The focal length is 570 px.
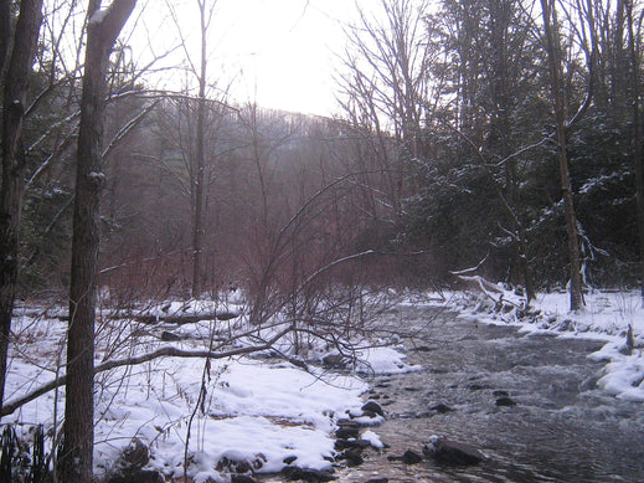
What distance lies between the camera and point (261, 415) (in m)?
7.13

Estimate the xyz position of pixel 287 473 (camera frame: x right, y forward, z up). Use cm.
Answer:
(-34, 552, -228)

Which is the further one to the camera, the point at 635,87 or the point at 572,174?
the point at 572,174

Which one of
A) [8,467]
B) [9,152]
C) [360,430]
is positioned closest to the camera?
[9,152]

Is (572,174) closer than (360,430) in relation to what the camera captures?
No

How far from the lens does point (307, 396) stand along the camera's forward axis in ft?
26.7

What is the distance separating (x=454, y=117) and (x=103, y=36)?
2113cm

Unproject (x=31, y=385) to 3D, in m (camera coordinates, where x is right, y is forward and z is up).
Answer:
(-2.88, 5.60, -1.43)

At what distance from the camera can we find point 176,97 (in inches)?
177

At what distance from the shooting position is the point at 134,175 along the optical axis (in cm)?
2861

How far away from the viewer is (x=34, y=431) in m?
5.19

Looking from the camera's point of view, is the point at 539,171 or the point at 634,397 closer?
the point at 634,397

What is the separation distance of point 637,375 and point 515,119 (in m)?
12.3

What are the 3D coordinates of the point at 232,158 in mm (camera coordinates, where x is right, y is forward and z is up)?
(-3956, 25255, 3676)

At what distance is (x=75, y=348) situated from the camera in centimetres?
371

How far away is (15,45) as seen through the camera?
3.44 meters

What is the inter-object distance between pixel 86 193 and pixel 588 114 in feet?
59.2

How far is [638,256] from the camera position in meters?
16.9

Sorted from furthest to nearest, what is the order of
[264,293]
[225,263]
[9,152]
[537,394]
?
[225,263] > [264,293] > [537,394] > [9,152]

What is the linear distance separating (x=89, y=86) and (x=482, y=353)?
31.2ft

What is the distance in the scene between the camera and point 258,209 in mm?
19103

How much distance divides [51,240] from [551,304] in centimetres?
1254

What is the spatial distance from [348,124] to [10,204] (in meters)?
25.0
